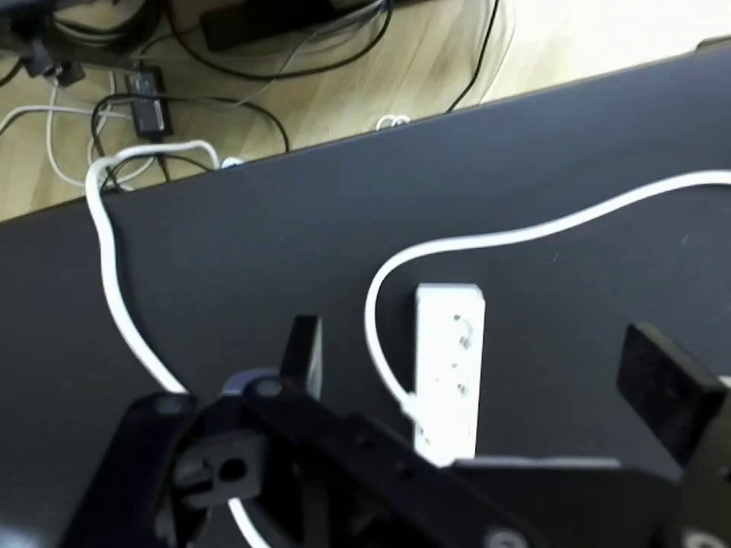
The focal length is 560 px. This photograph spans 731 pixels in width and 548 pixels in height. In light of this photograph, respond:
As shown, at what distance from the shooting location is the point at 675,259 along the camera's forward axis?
0.441m

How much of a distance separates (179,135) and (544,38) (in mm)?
791

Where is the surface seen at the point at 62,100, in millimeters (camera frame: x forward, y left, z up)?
(1263, 682, 390)

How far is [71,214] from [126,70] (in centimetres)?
85.6

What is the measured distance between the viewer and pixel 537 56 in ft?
3.716

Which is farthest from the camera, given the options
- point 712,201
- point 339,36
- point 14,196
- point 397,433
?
point 14,196

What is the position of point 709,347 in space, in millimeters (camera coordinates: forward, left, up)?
(460, -284, -61)

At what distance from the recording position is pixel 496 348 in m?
0.469

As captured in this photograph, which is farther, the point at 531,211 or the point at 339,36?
the point at 339,36

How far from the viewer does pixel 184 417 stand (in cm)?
10.4

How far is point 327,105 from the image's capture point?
118.6 centimetres

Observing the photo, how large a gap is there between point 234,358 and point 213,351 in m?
0.019

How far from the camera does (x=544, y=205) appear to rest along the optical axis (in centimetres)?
43.3

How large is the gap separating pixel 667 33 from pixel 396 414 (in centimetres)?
103.4

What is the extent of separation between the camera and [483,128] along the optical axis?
419 mm

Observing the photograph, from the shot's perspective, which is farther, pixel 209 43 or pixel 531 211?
pixel 209 43

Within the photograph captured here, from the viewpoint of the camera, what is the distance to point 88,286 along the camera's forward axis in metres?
0.464

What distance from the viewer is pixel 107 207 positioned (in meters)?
0.452

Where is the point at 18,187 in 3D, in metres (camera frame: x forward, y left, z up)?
(1.334, 0.823, 0.205)

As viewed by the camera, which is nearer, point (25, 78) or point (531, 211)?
point (531, 211)

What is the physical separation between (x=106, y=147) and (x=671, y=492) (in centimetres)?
139.7

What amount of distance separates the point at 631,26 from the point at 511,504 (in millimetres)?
1255

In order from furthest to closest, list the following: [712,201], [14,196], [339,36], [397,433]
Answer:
[14,196] → [339,36] → [397,433] → [712,201]
